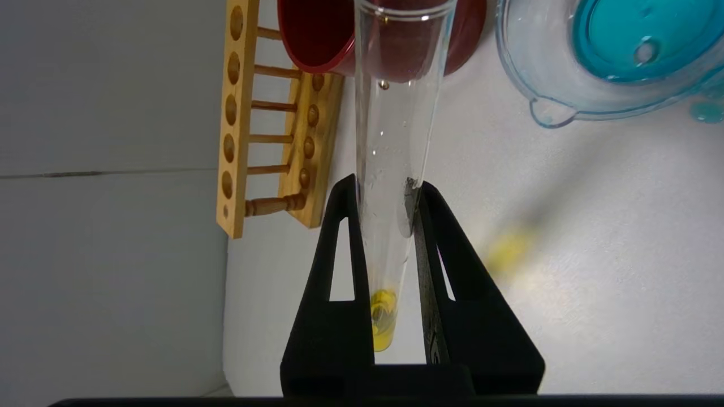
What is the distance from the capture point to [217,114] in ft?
1.560

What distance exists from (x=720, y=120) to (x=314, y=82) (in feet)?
0.852

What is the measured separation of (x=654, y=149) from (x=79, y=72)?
0.478 m

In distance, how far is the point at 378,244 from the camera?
0.125 meters

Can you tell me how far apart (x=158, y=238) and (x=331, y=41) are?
0.404 meters

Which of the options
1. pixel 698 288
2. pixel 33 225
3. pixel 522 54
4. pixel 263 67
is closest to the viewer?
pixel 698 288

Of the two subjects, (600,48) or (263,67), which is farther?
(263,67)

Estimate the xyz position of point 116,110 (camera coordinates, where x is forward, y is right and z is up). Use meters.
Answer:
(0.403, -0.269, 0.101)

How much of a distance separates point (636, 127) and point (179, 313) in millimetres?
595

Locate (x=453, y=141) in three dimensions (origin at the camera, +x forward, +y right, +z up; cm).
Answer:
(22.9, 5.9, 3.7)

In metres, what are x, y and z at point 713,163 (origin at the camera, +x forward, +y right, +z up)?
(0.140, 0.138, 0.014)

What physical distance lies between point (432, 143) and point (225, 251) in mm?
427

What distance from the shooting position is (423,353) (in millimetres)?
267

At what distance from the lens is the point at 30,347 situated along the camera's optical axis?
43.3cm

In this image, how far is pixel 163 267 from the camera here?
50.9 centimetres

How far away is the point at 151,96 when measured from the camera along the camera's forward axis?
1.377 ft

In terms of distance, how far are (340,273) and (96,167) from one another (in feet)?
1.020

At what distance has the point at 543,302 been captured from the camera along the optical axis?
195 millimetres

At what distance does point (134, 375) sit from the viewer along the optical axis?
538 mm

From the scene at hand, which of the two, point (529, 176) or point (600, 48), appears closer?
point (600, 48)

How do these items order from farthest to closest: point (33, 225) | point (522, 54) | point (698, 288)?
point (33, 225)
point (522, 54)
point (698, 288)

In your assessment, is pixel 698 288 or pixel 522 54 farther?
pixel 522 54

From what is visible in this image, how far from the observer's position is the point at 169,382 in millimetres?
585
